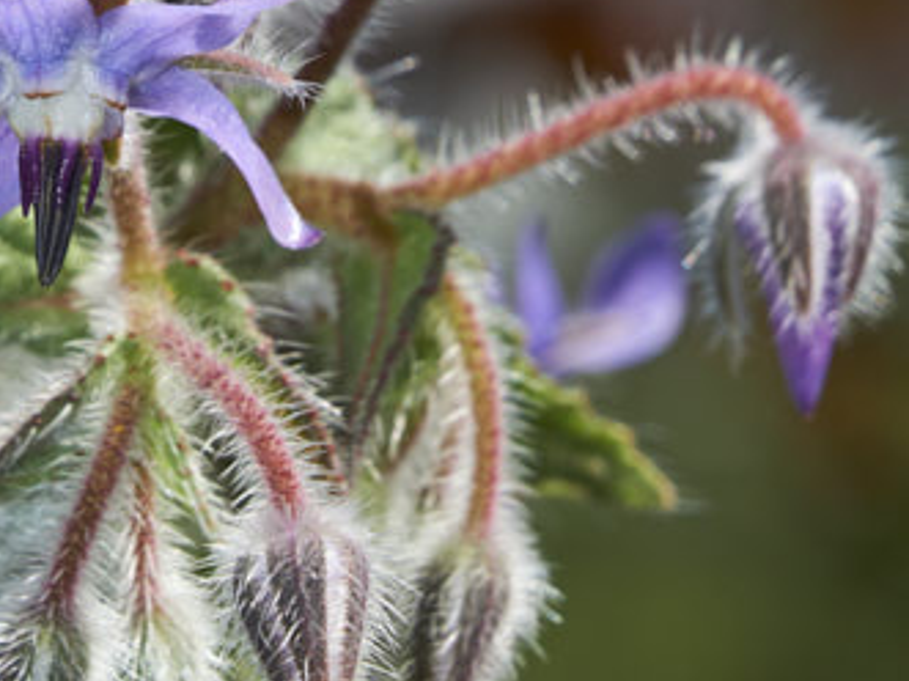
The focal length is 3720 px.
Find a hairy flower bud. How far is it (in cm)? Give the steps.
Position in the image: (803, 240)
Edge pixels: (803, 413), (811, 122)
Size in the image = sqrt((811 - 803)^2 + (413 - 122)^2) = 291 px
Physical size ≈ 1.3 cm
Distance = focal length * physical size / size in the image = 3720 * 1.3 / 291 = 16.6 cm
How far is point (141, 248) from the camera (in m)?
0.157
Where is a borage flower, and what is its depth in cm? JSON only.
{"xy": [48, 45], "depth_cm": 14.8}
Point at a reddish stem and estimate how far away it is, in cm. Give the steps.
Position in the image: (600, 127)
Edge pixels: (380, 193), (775, 83)
Size in the image = sqrt((775 - 380)^2 + (193 - 83)^2) = 410 px
Physical size ≈ 1.8 cm
Distance = focal length * physical size / size in the image = 3720 * 1.8 / 410 = 16.3 cm
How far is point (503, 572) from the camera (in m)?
0.157
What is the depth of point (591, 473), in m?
0.174
